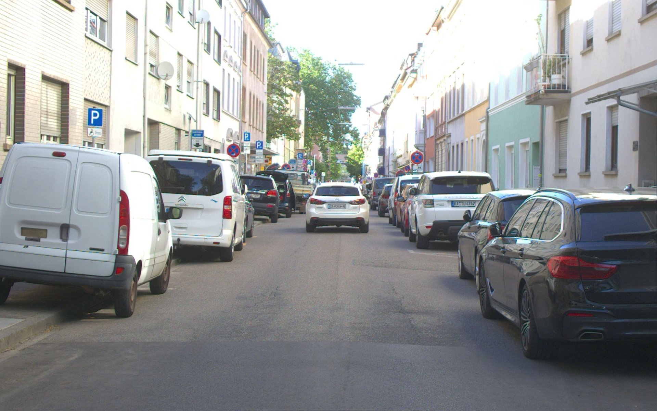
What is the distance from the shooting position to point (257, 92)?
72.8 meters

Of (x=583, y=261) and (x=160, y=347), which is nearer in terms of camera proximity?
(x=583, y=261)

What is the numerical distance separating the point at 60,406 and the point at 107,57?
72.4 feet

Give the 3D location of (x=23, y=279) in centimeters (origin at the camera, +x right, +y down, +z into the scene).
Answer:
(-314, 80, 1216)

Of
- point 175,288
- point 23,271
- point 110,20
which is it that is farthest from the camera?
point 110,20

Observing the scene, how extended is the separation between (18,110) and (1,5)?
2.42m

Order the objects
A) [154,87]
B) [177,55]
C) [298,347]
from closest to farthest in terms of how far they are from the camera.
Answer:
1. [298,347]
2. [154,87]
3. [177,55]

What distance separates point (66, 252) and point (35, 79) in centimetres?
1030

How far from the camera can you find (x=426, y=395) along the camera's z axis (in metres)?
8.55

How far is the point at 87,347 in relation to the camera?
10.6m

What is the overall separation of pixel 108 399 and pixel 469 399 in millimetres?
2545

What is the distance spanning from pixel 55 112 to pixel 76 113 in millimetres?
1538

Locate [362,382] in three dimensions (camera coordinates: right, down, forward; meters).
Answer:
(0.28, 1.37, 8.96)

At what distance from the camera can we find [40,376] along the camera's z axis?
906cm

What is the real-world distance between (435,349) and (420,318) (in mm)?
2326

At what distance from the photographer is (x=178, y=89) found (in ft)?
138

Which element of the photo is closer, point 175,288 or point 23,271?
point 23,271

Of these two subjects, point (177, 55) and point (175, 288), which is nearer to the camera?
point (175, 288)

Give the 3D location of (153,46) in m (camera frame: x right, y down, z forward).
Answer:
(-5.28, -4.69, 35.86)

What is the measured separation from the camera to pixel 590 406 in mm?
8445

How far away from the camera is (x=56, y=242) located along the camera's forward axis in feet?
40.1

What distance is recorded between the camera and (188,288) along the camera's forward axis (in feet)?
53.1

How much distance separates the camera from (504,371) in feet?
31.4
